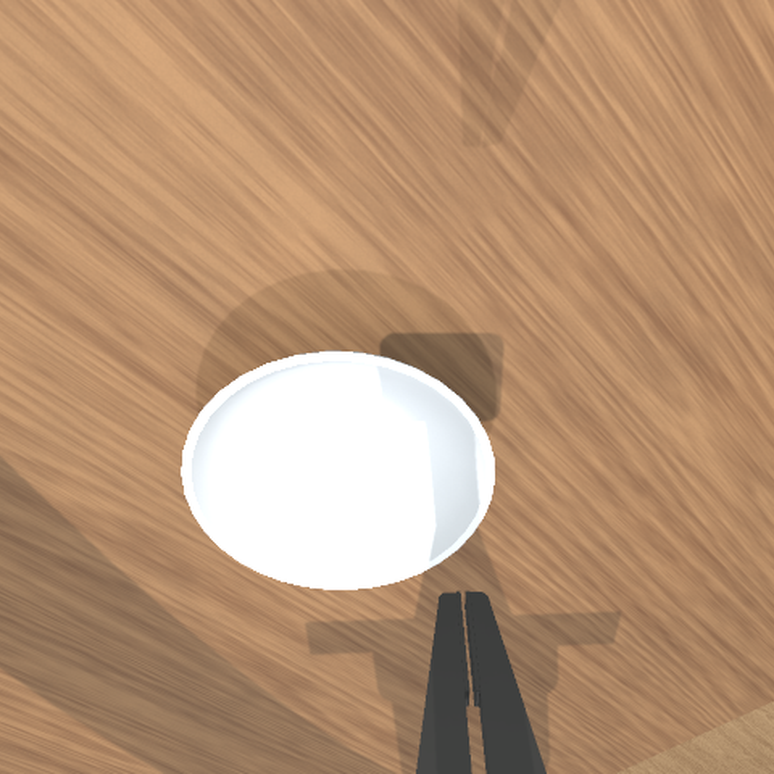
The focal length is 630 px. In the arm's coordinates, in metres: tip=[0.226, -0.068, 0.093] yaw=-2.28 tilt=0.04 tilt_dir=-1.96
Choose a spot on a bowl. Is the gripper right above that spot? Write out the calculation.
Bowl: at (337, 470)
Where the gripper would land: (431, 388)
Offset right in the picture ≈ -0.033 m
Offset up in the picture ≈ -0.043 m
Picture right, in the arm's axes = (cos(yaw), sin(yaw)) = (cos(-2.28), sin(-2.28)) = (-0.651, -0.759)
Picture up, in the arm's axes = (-sin(yaw), cos(yaw)) = (0.759, -0.651)
Move = offset right × picture right + offset up × picture up = -0.033 × (-0.651, -0.759) + (-0.043) × (0.759, -0.651) = (-0.011, 0.053) m
Goal = tip + move = (0.226, -0.068) + (-0.011, 0.053) = (0.215, -0.015) m
Distance to move = √((-0.011)² + 0.053²) = 0.054 m
Lined up (within 0.02 m)? 0.054 ≥ 0.02, so no
